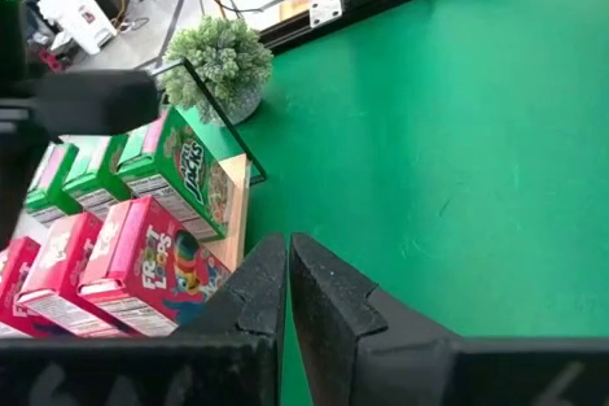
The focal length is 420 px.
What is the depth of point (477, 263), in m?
0.326
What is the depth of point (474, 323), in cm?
30.1
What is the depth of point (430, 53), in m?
0.501
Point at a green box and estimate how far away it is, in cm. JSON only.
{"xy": [171, 170], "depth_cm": 35.3}
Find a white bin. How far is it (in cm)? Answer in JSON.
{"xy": [68, 5], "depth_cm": 350.4}
